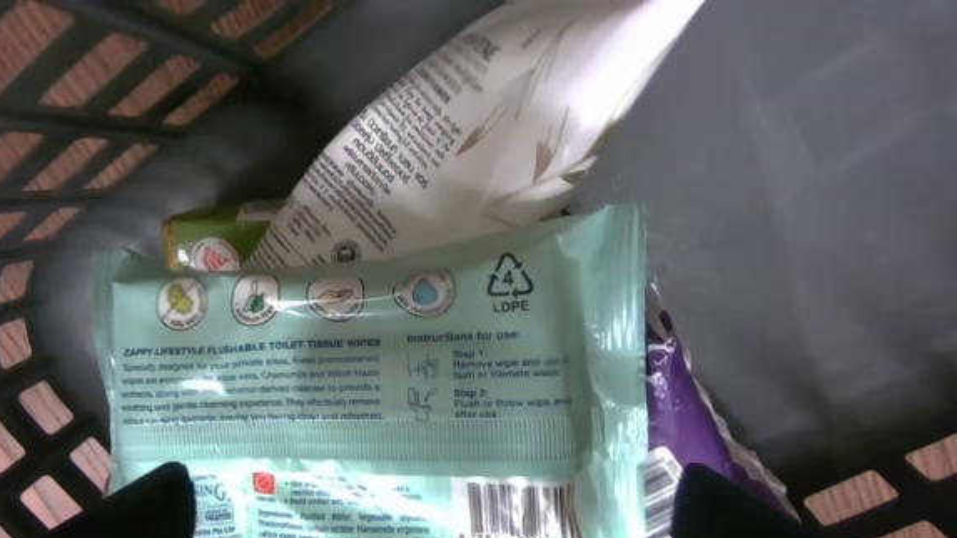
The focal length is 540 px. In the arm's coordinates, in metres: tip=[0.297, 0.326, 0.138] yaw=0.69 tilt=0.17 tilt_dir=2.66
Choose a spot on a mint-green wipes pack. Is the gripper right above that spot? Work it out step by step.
Mint-green wipes pack: pixel (389, 385)
Where the gripper would land: (426, 439)
Gap right in the image ≈ -0.008 m
Gap up in the image ≈ 0.011 m
Image right, in the arm's axes = (cos(yaw), sin(yaw)) = (cos(0.69), sin(0.69)) = (0.771, 0.637)
Image up, in the arm's axes = (-sin(yaw), cos(yaw)) = (-0.637, 0.771)
Move = gap right × image right + gap up × image up = -0.008 × (0.771, 0.637) + 0.011 × (-0.637, 0.771) = (-0.013, 0.003) m
Target = tip + move = (0.297, 0.326) + (-0.013, 0.003) = (0.284, 0.329) m
Distance to move = √((-0.013)² + 0.003²) = 0.013 m
Lined up (within 0.02 m)? 0.013 < 0.02, so yes
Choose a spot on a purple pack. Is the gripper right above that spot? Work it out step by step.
Purple pack: pixel (690, 418)
Where the gripper would land: (426, 439)
Gap right in the image ≈ 0.060 m
Gap up in the image ≈ -0.001 m
Image right, in the arm's axes = (cos(yaw), sin(yaw)) = (cos(0.69), sin(0.69)) = (0.771, 0.637)
Image up, in the arm's axes = (-sin(yaw), cos(yaw)) = (-0.637, 0.771)
Move = gap right × image right + gap up × image up = 0.060 × (0.771, 0.637) + (-0.001) × (-0.637, 0.771) = (0.047, 0.037) m
Target = tip + move = (0.297, 0.326) + (0.047, 0.037) = (0.344, 0.363) m
Distance to move = √(0.047² + 0.037²) = 0.060 m
Lined up (within 0.02 m)? 0.060 ≥ 0.02, so no
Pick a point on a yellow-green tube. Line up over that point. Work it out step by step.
Yellow-green tube: pixel (214, 243)
Where the gripper would land: (426, 439)
Gap right in the image ≈ -0.071 m
Gap up in the image ≈ 0.027 m
Image right, in the arm's axes = (cos(yaw), sin(yaw)) = (cos(0.69), sin(0.69)) = (0.771, 0.637)
Image up, in the arm's axes = (-sin(yaw), cos(yaw)) = (-0.637, 0.771)
Move = gap right × image right + gap up × image up = -0.071 × (0.771, 0.637) + 0.027 × (-0.637, 0.771) = (-0.072, -0.024) m
Target = tip + move = (0.297, 0.326) + (-0.072, -0.024) = (0.225, 0.302) m
Distance to move = √((-0.072)² + (-0.024)²) = 0.076 m
Lined up to begin with (within 0.02 m)? 0.076 ≥ 0.02, so no
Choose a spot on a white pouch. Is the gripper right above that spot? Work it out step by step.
White pouch: pixel (456, 134)
Where the gripper would land: (426, 439)
Gap right in the image ≈ 0.004 m
Gap up in the image ≈ 0.060 m
Image right, in the arm's axes = (cos(yaw), sin(yaw)) = (cos(0.69), sin(0.69)) = (0.771, 0.637)
Image up, in the arm's axes = (-sin(yaw), cos(yaw)) = (-0.637, 0.771)
Move = gap right × image right + gap up × image up = 0.004 × (0.771, 0.637) + 0.060 × (-0.637, 0.771) = (-0.035, 0.049) m
Target = tip + move = (0.297, 0.326) + (-0.035, 0.049) = (0.262, 0.375) m
Distance to move = √((-0.035)² + 0.049²) = 0.060 m
Lined up (within 0.02 m)? 0.060 ≥ 0.02, so no
